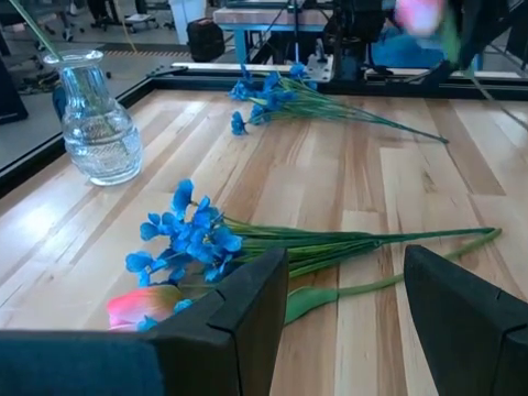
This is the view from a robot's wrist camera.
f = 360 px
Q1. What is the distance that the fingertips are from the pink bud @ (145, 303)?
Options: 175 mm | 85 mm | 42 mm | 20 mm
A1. 175 mm

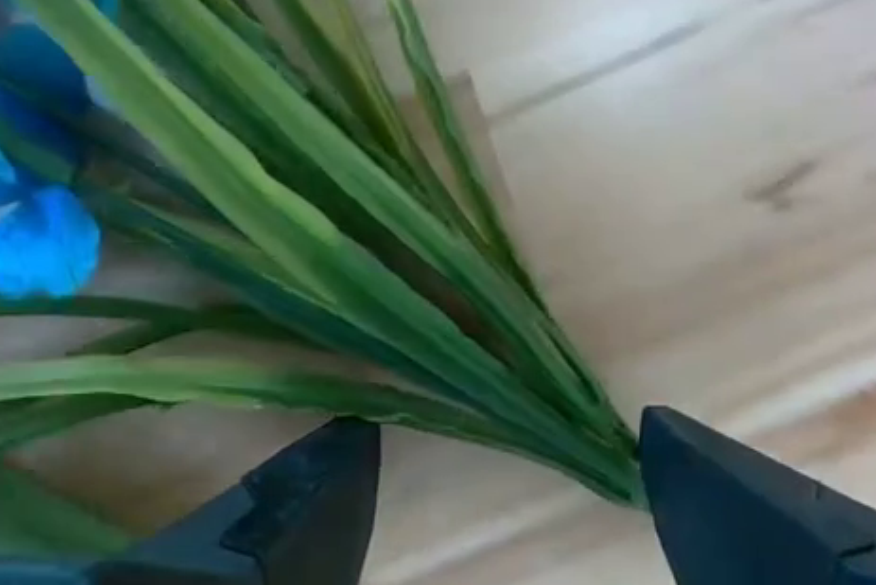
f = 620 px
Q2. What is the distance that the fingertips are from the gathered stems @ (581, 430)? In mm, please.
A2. 11 mm.

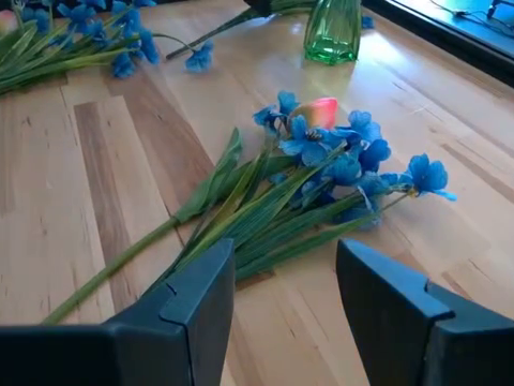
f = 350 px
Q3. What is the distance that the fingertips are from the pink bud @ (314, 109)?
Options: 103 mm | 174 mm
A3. 174 mm

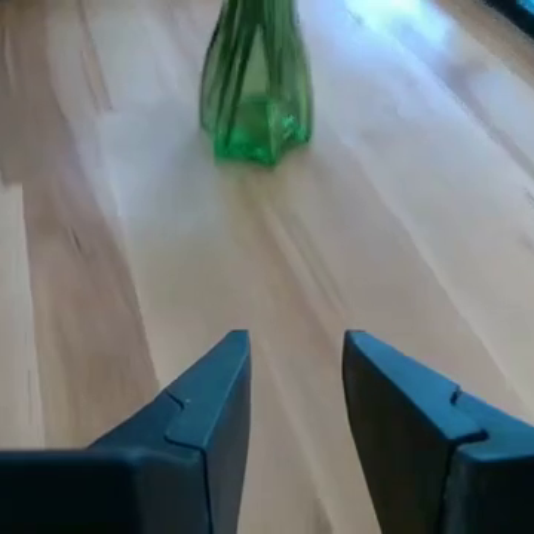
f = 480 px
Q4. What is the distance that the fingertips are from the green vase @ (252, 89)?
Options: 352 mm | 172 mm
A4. 172 mm

